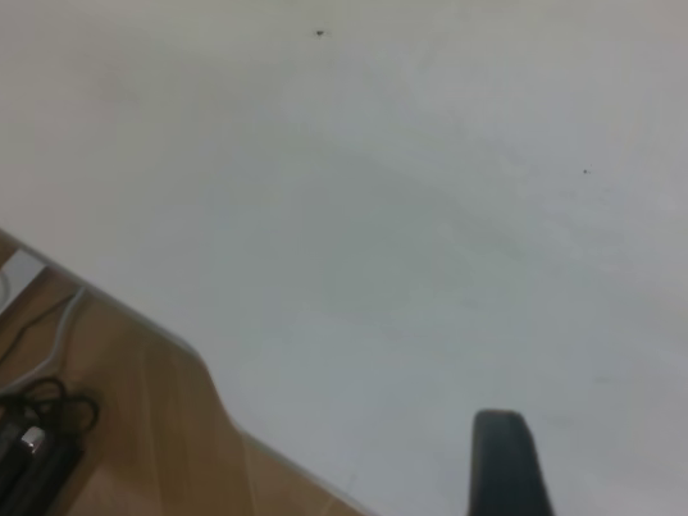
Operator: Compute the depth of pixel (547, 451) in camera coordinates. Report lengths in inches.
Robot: Approximately 16.7 in.
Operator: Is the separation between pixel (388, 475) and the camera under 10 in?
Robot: No.
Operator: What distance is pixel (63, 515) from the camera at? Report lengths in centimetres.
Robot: I'd say 133.6 cm.
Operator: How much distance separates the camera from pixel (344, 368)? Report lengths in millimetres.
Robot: Close to 447 mm.
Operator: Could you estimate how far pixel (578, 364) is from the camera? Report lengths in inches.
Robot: Depth: 17.7 in.
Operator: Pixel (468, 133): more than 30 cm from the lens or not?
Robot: Yes.
